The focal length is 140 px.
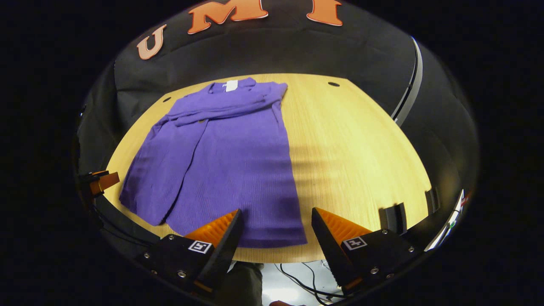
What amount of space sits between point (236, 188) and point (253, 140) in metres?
0.109

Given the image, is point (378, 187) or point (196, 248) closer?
point (196, 248)

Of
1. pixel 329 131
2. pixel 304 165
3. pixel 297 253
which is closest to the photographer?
pixel 297 253

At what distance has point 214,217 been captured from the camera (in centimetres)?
16.6

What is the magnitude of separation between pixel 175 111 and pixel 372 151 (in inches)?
22.09

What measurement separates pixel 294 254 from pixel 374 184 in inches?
7.43

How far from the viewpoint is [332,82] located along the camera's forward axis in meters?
0.495

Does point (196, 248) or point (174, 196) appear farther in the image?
point (174, 196)

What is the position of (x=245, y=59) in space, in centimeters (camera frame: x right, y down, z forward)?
(-12.6, -50.4, 46.1)

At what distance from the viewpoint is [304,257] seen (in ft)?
0.429

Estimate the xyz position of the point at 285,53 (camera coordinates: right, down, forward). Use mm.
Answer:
(58, -517, 436)

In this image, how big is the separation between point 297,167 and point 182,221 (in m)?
0.215

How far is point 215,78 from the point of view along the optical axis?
558 mm

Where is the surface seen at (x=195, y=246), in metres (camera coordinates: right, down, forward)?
(-0.052, 0.069, 0.061)

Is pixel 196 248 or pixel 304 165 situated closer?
pixel 196 248

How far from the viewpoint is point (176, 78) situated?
485mm

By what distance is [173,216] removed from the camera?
15.9 cm

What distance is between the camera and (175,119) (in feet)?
1.049

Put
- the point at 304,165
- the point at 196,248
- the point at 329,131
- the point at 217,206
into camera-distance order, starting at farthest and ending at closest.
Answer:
the point at 329,131 → the point at 304,165 → the point at 217,206 → the point at 196,248

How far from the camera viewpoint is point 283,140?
0.836 ft

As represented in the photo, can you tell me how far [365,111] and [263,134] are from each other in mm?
351

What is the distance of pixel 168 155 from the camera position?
0.234 metres

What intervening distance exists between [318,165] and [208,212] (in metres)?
0.197
